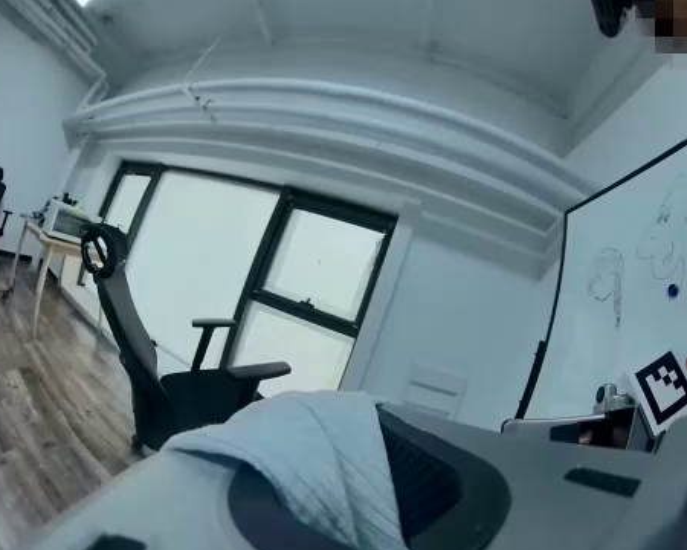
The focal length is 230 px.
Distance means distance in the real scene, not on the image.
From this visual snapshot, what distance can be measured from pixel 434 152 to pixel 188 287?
2.171 m

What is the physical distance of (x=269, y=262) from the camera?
1780mm

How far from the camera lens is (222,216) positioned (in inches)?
75.81

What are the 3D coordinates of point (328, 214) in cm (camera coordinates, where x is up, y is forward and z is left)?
(46.9, 176.8, 11.3)

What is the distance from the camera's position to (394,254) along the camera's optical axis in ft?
4.472

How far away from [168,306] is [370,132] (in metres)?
2.194

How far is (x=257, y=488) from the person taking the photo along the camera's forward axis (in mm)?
58

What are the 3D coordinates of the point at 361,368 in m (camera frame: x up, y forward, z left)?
(-0.547, 1.276, -0.101)

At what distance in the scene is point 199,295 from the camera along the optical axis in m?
1.841

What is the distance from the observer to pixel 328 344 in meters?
1.643

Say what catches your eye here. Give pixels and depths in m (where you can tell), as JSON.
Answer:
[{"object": "cloth", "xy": [315, 457]}, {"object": "chair", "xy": [187, 388], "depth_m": 0.887}]

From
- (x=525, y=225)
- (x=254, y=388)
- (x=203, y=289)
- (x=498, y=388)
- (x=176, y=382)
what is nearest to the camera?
(x=254, y=388)

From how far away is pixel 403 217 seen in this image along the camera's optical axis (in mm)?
1394

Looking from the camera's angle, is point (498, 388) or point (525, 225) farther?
point (525, 225)

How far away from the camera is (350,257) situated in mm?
1732

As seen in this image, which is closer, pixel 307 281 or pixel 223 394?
pixel 223 394

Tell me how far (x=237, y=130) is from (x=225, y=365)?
184.8cm

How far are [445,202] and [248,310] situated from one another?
63.78 inches
